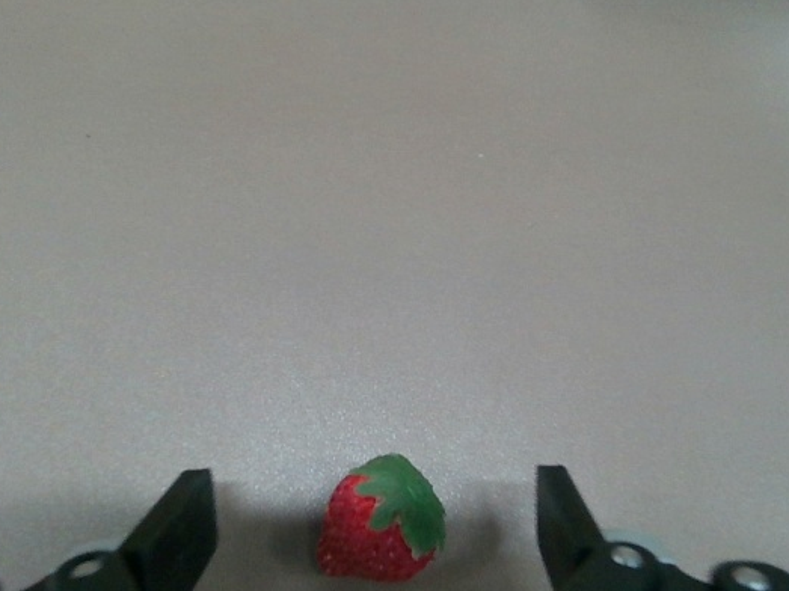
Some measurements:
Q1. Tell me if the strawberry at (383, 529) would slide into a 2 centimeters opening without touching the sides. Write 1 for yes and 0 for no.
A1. 0

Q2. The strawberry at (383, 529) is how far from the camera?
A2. 14.7 centimeters.

